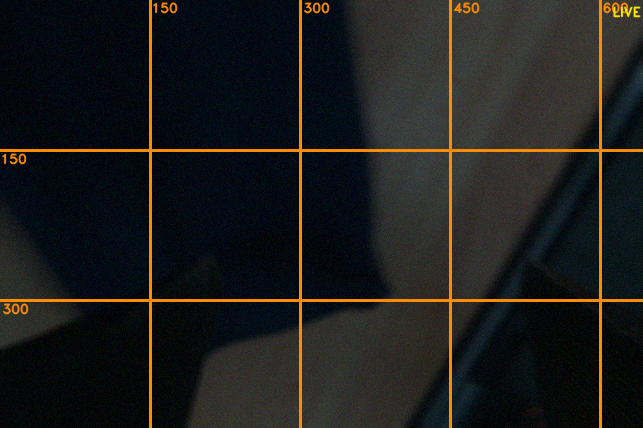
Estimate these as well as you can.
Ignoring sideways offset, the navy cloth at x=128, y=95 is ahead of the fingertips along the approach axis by 3 in.
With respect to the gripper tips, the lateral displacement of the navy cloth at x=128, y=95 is 4 in left.
